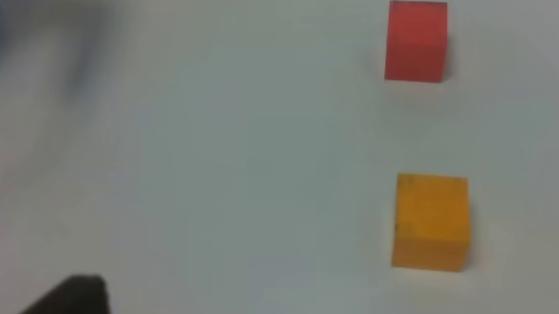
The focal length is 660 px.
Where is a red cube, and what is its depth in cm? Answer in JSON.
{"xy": [415, 39], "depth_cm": 43.8}
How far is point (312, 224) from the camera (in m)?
0.40
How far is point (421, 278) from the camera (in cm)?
37.3
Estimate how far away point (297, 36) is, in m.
0.49
